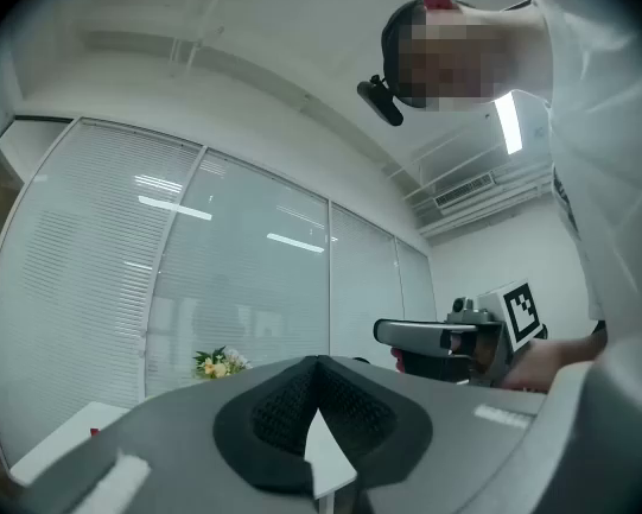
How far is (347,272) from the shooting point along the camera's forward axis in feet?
4.693

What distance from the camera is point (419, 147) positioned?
6.454 ft

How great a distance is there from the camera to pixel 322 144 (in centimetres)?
178.6

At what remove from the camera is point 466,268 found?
2.308 metres

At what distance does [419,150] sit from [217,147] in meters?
2.298

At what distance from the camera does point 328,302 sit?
1227mm

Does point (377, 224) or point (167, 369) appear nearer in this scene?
point (167, 369)

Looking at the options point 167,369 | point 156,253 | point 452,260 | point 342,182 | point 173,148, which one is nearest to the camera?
point 167,369

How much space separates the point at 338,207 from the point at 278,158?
0.671 meters

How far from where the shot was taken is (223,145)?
41.75 inches

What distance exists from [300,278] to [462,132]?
100.23 inches

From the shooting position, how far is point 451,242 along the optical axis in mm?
2621

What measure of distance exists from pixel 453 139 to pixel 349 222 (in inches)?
69.94

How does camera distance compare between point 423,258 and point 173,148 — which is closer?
point 173,148

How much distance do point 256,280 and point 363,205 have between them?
1420 mm

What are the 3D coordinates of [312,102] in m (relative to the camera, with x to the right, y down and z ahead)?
(-0.090, -1.759, 1.697)

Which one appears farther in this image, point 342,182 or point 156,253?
point 342,182

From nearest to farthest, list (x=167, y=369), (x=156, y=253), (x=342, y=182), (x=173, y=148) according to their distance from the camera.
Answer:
(x=167, y=369)
(x=156, y=253)
(x=173, y=148)
(x=342, y=182)

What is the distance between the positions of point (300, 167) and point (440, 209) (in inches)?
83.91

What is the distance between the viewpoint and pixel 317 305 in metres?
1.166

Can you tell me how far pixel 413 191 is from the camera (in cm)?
277.6

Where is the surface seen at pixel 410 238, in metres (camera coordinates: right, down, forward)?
(1.281, -0.284, 2.433)

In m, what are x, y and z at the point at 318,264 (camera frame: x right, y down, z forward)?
(-0.017, 0.051, 1.281)
